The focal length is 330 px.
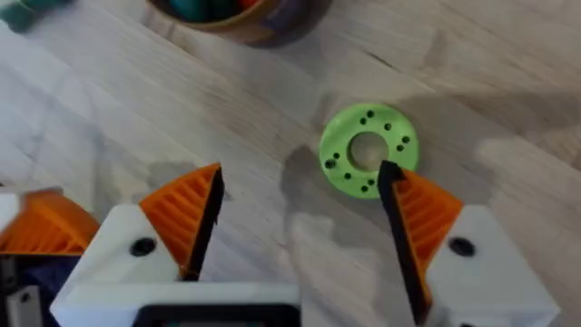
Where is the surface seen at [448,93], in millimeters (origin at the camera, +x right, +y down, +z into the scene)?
(136, -58, 293)

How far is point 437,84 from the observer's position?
0.295 metres

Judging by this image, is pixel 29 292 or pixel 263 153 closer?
pixel 29 292

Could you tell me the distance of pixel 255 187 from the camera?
35.1cm

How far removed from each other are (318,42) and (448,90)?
0.127 metres

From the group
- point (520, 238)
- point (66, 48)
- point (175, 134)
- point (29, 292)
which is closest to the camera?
point (29, 292)

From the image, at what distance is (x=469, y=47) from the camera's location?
11.25 inches

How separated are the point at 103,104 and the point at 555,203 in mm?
474

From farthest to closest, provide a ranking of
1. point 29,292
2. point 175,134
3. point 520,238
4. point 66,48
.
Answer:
point 66,48 > point 175,134 > point 520,238 > point 29,292

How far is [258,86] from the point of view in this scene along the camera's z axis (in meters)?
0.341

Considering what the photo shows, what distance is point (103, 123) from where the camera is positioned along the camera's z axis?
0.397 meters

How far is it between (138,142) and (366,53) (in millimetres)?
271

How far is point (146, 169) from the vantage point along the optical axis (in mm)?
386

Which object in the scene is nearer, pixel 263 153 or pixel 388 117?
pixel 388 117

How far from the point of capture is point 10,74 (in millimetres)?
432

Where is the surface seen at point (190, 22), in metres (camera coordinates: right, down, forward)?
(-0.081, -0.106, 0.258)

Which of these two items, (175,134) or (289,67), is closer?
(289,67)

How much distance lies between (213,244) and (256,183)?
8.8cm

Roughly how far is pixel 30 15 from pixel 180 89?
22.0 centimetres

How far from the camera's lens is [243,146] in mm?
351

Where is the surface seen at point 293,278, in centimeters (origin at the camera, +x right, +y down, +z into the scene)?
(-0.1, 12.6, 35.0)

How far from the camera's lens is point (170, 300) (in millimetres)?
116

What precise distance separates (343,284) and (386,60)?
0.733ft
